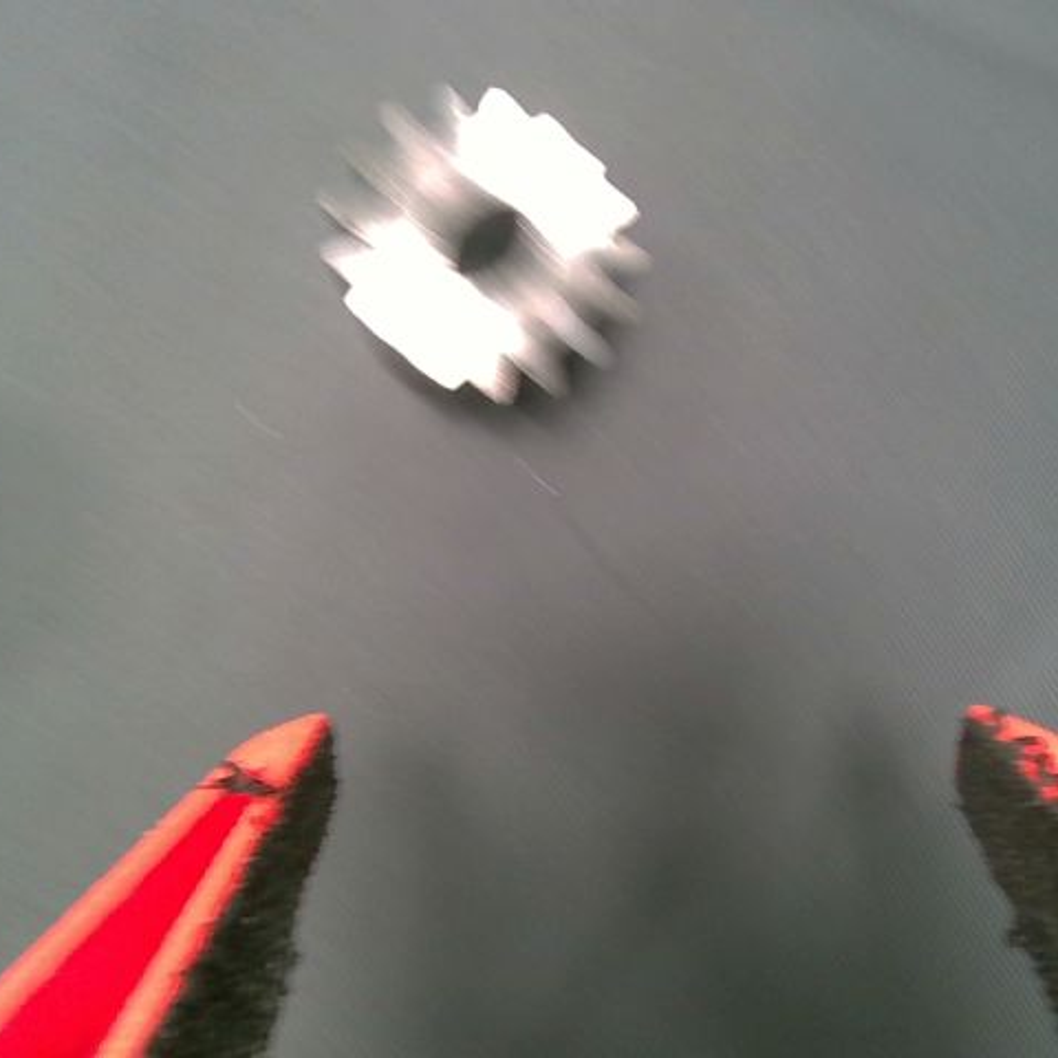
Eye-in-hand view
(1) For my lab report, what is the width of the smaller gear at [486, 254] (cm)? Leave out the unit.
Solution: 5.0
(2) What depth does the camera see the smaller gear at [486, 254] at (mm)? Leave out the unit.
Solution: 134
